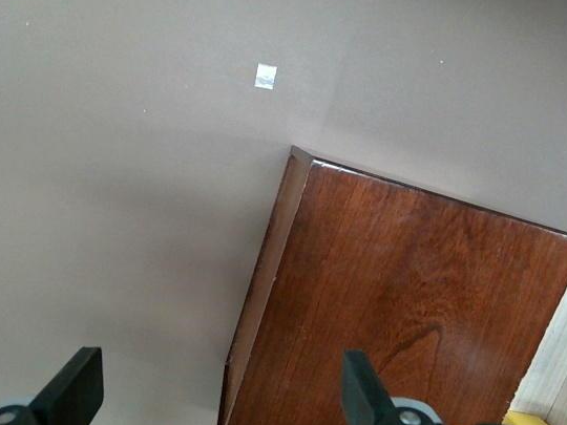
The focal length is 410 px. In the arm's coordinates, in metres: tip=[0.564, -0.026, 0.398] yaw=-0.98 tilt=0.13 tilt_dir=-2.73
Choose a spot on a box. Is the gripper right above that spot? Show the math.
Box: at (401, 306)
Spot straight below the gripper: (247, 187)
Gap right in the image ≈ 0.143 m
Gap up in the image ≈ -0.076 m
Image right, in the arm's axes = (cos(yaw), sin(yaw)) = (cos(-0.98), sin(-0.98)) = (0.557, -0.830)
Image up, in the arm's axes = (-sin(yaw), cos(yaw)) = (0.830, 0.557)
Move = gap right · image right + gap up · image up = 0.143 · (0.557, -0.830) + (-0.076) · (0.830, 0.557) = (0.017, -0.161) m
Target = tip + move = (0.564, -0.026) + (0.017, -0.161) = (0.581, -0.187) m
Distance to move = √(0.017² + (-0.161)²) = 0.162 m
Lined up (within 0.02 m)? 0.162 ≥ 0.02, so no
